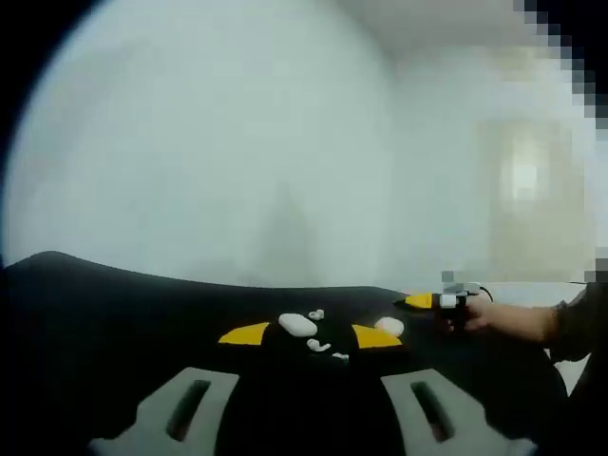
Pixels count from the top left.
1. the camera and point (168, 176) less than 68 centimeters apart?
yes
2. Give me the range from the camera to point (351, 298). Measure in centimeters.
It's about 56.1 centimeters away.
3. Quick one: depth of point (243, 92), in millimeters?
432 millimeters, roughly.
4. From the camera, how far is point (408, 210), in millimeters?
I'd say 835 millimeters.
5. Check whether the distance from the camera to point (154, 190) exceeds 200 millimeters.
yes
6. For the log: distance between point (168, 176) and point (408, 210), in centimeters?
About 90.1 centimeters, straight-line.
